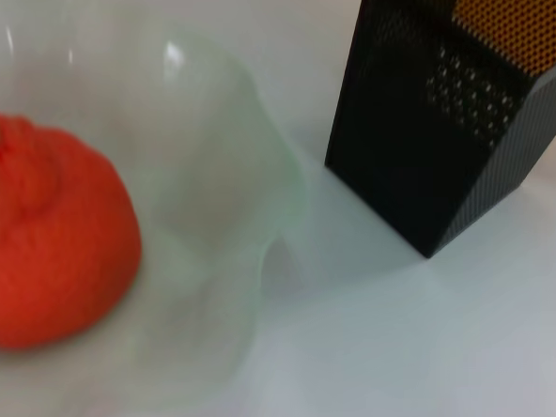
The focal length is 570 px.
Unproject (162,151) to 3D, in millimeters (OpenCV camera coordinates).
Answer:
(-56, -28, 277)

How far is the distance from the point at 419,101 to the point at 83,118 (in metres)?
0.16

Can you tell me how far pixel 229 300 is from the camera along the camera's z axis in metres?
0.21

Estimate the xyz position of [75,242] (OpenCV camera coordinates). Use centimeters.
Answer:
(-7.1, 1.2, 20.2)

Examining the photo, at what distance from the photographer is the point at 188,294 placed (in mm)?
242

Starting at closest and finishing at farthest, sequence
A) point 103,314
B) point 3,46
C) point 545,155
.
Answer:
point 103,314
point 3,46
point 545,155

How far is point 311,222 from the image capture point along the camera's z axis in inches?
10.79

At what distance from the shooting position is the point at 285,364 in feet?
0.77

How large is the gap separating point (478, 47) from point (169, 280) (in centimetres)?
15.1

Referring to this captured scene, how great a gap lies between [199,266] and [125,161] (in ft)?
0.23

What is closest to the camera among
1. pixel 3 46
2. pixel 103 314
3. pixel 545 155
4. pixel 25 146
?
pixel 25 146

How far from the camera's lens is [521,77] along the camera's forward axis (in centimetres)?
17.9

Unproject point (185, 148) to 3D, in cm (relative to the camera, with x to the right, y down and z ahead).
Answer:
(-4.4, -2.8, 27.2)

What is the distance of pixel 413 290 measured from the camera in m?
0.26

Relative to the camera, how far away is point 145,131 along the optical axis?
0.914 ft

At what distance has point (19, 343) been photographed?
0.21 meters

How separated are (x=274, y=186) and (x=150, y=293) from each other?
7.0 centimetres

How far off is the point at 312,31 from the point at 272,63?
3.8cm

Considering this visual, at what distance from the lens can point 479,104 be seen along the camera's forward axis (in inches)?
7.73

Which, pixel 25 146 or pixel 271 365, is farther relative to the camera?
pixel 271 365

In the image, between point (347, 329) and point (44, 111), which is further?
point (44, 111)

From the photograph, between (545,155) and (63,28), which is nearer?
(63,28)

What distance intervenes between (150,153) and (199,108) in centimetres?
3.5
